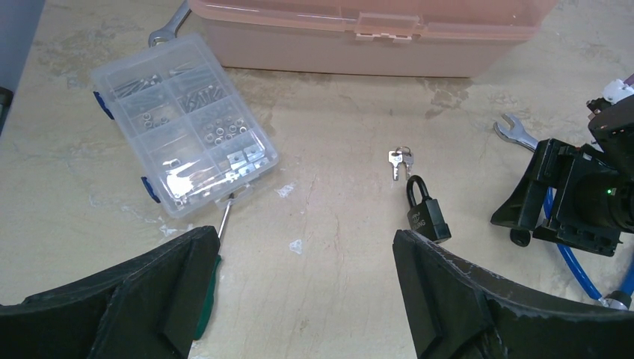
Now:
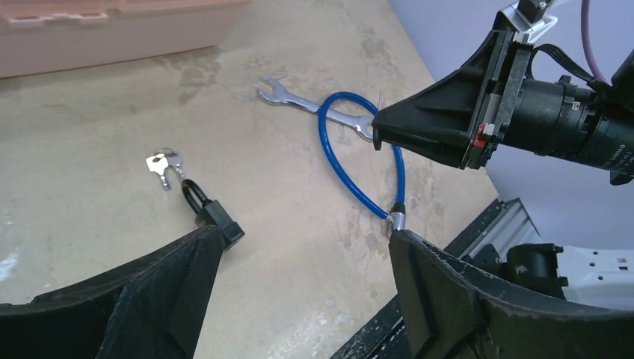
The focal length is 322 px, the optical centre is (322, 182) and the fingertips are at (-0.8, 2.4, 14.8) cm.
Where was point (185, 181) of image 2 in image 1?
[414, 176]
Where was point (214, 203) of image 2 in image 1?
[433, 201]
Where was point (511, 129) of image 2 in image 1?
out of view
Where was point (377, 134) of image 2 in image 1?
out of view
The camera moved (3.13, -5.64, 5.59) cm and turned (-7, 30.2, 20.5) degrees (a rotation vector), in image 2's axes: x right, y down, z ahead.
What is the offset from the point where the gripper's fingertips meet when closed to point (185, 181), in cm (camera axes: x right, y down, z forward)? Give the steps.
Match in image 1: (414, 176)
Lens distortion: small
Corrected for the turn = (414, 176) rotated by (7, -30.2, -20.5) degrees = (228, 135)
Disparity in y = 135 - 181 = -46 px
Pixels from centre = 135 - 182 = -47 px
Depth = (focal length · move down - pixels from centre · move ahead) / disparity = (322 · (-5.64) - (-47) · 5.59) / (-46) = (-1816.08 - (-262.73)) / (-46) = -1553.35 / (-46) = 33.8 cm
Right of the camera = (x - centre x) · depth / focal length = (185 - 322) · 33.8 / 322 = -14.4 cm
Down from the camera = (y - centre y) · depth / focal length = (181 - 182) · 33.8 / 322 = -0.1 cm
From the fingertips = (right, down, depth) - fingertips = (-14.4, -0.1, 33.8) - (-0.8, 2.4, 14.8) = (-13.6, -2.5, 19.0) cm
Would the fingertips close on that exact spot? no
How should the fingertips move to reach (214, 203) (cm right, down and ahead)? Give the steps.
Match in image 1: (433, 201)
Lens distortion: small
Corrected for the turn = (433, 201) rotated by (7, -30.2, -20.5) degrees = (254, 153)
Disparity in y = 153 - 203 = -50 px
Pixels from centre = 153 - 182 = -29 px
Depth = (focal length · move down - pixels from centre · move ahead) / disparity = (322 · (-5.64) - (-29) · 5.59) / (-50) = (-1816.08 - (-162.11)) / (-50) = -1653.97 / (-50) = 33.1 cm
Right of the camera = (x - centre x) · depth / focal length = (214 - 322) · 33.1 / 322 = -11.1 cm
Down from the camera = (y - centre y) · depth / focal length = (203 - 182) · 33.1 / 322 = 2.2 cm
From the fingertips = (right, down, depth) - fingertips = (-11.1, 2.2, 33.1) - (-0.8, 2.4, 14.8) = (-10.3, -0.2, 18.3) cm
Would the fingertips close on that exact spot? no
